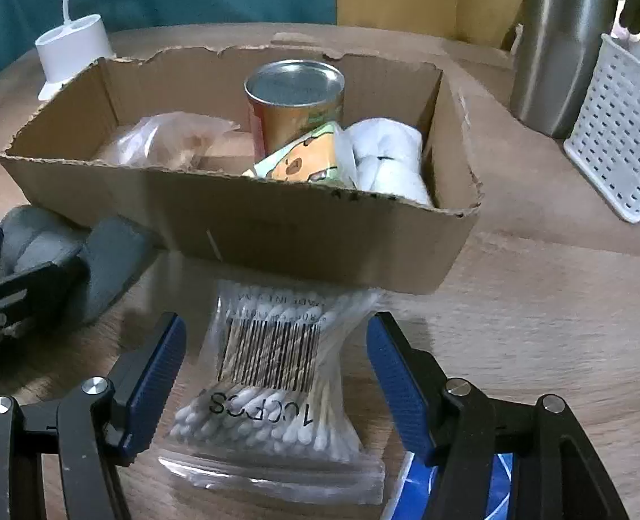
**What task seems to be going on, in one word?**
Packing

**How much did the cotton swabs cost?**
Can't tell from the photo.

**the depth at the glove at 110,262, in cm? Round it. Number only.**
14

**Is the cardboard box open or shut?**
The cardboard box is open.

